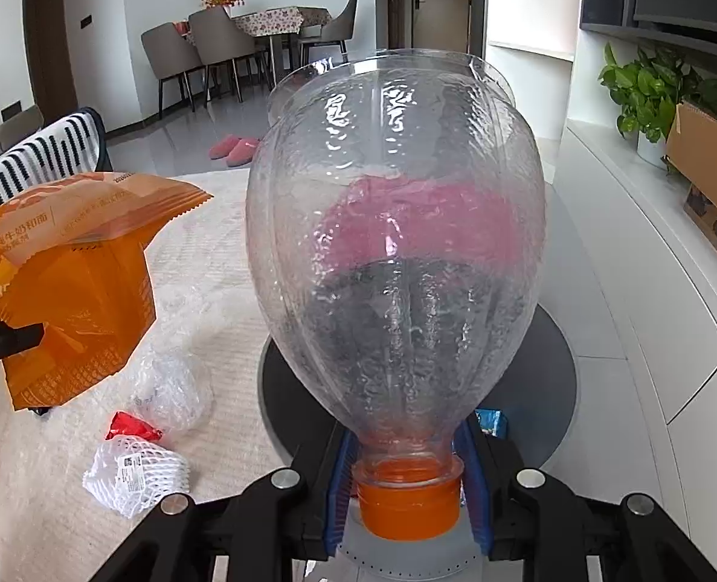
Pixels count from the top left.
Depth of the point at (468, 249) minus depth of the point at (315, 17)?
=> -255.2 cm.
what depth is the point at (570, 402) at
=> 20.4 cm.
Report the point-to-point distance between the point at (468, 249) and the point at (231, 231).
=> 96.4 cm.
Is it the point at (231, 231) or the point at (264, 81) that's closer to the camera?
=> The point at (231, 231).
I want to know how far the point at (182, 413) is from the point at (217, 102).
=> 318.3 cm.
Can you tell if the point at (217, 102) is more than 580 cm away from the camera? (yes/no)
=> No.
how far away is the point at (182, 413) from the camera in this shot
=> 49.8 cm.
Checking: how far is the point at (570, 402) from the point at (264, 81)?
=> 423.4 cm.
